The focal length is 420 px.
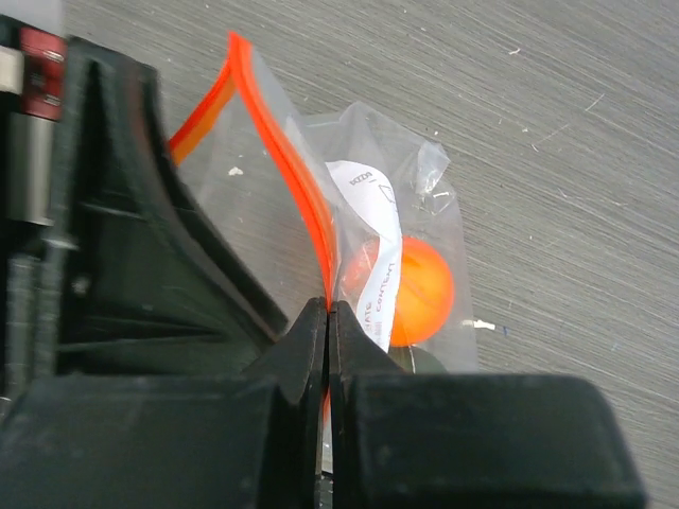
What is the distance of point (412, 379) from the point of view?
35mm

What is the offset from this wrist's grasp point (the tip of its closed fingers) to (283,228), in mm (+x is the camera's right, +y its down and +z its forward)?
(-37, -42, 175)

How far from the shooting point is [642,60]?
0.402 m

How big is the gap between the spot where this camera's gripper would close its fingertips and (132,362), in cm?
6.5

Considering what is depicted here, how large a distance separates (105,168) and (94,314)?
4.3 centimetres

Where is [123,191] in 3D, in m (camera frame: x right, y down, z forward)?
(-0.056, -0.018, 0.110)

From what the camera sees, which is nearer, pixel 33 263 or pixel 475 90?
pixel 33 263

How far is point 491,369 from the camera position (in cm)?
35.4

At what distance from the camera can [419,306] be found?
282 mm

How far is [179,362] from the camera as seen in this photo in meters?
0.133

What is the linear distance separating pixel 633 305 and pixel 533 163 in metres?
0.166

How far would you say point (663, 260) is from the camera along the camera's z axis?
0.396 m

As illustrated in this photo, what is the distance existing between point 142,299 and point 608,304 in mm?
405

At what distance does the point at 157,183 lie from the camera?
0.376 feet

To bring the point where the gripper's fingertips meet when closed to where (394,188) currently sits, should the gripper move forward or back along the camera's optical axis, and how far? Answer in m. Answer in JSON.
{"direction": "forward", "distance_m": 0.195}

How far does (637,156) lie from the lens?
39.6 centimetres

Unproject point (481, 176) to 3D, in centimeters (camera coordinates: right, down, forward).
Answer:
(12.8, -7.2, 36.1)

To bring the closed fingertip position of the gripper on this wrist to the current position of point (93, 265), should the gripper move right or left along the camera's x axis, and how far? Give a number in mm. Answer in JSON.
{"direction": "left", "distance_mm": 65}

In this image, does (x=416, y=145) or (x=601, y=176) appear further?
(x=601, y=176)

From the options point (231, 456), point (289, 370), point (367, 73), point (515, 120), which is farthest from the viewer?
point (515, 120)

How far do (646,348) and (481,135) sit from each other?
0.836 feet

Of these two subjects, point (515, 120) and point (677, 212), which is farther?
point (677, 212)

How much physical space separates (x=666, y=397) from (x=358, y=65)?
41.6 centimetres

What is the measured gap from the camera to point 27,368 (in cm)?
10.7

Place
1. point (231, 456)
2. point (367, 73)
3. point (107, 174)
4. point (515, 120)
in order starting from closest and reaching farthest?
point (231, 456) → point (107, 174) → point (367, 73) → point (515, 120)

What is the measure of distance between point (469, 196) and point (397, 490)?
0.355 meters

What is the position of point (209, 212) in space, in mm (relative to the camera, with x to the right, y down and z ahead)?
(-94, -35, 314)
